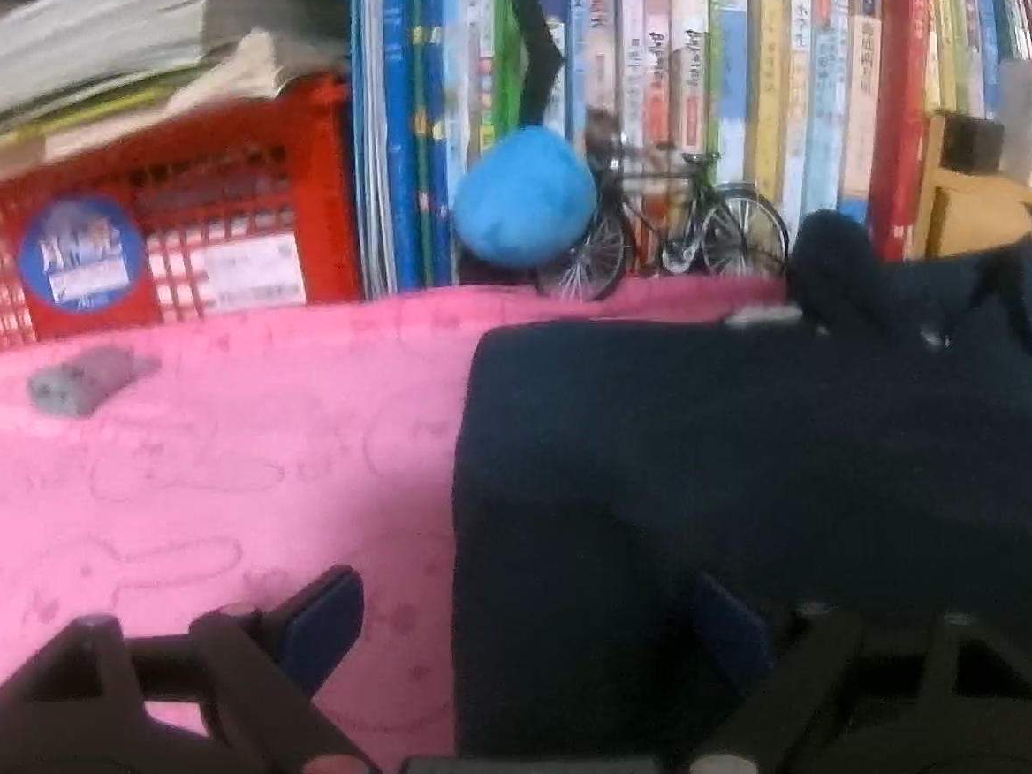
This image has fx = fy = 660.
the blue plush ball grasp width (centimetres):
7.4
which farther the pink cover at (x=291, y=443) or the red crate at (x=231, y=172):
red crate
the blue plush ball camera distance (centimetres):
31.6
